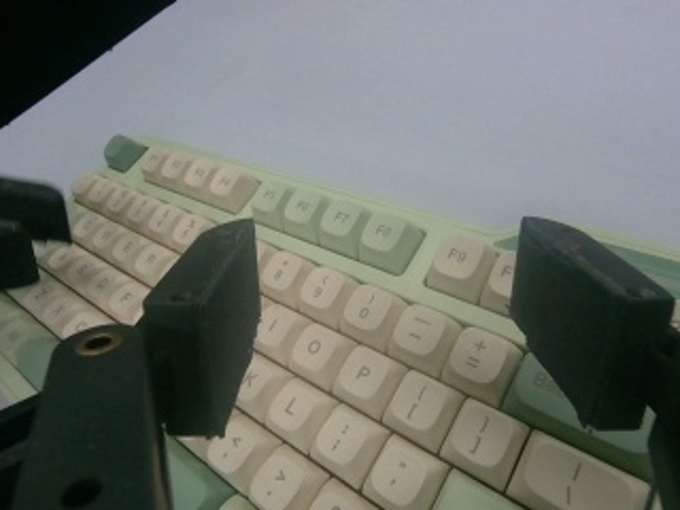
(1) Which is the closer of the two, the surface at <358, 341> or the surface at <247, 151>? Reply in plain English.
Solution: That's the surface at <358, 341>.
(2) Nearer to camera: the surface at <298, 109>, or the surface at <54, 160>? Reply in plain English.
Solution: The surface at <298, 109> is nearer.
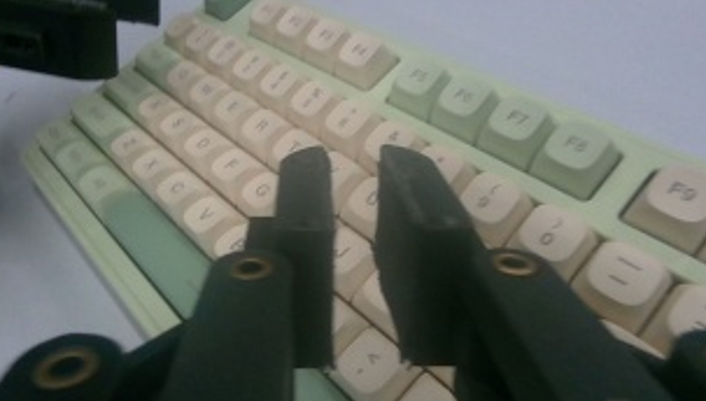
(3) Which is the closer of the two, the surface at <674, 332> or the surface at <653, 106>? Reply in plain English.
Solution: That's the surface at <674, 332>.
(4) Nearer to camera: the surface at <108, 383>, or the surface at <43, 106>? Reply in plain English.
Solution: The surface at <108, 383> is nearer.
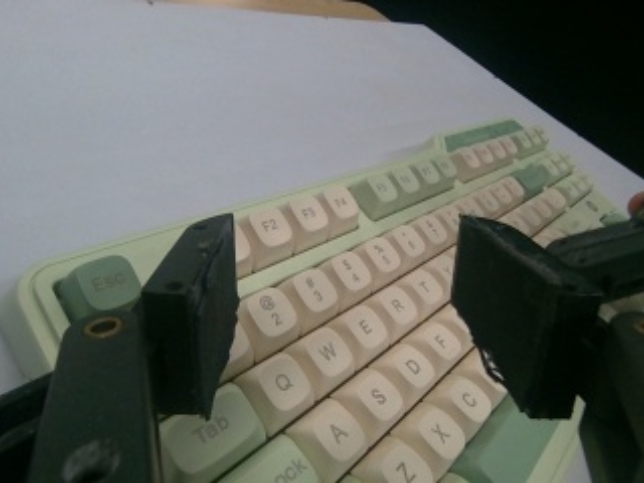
(5) Which is the closer of the two, the surface at <467, 242> or the surface at <308, 415>? Reply in plain English.
Solution: That's the surface at <467, 242>.
(6) Nearer to camera: the surface at <170, 155>, or the surface at <145, 81>? Reply in plain English.
Solution: The surface at <170, 155> is nearer.
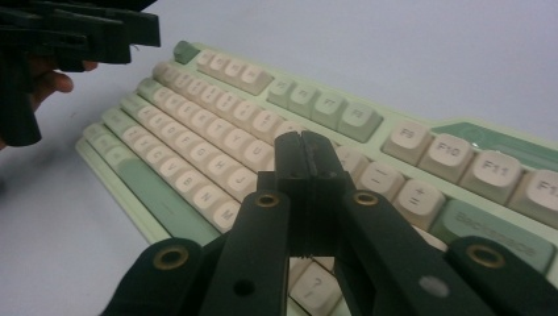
(7) Which is the closer of the two, the surface at <146, 145> or the surface at <245, 200>? Reply in plain English.
Solution: That's the surface at <245, 200>.
(8) Nearer to camera: the surface at <366, 213>, or the surface at <482, 149>? Reply in plain English.
Solution: The surface at <366, 213> is nearer.
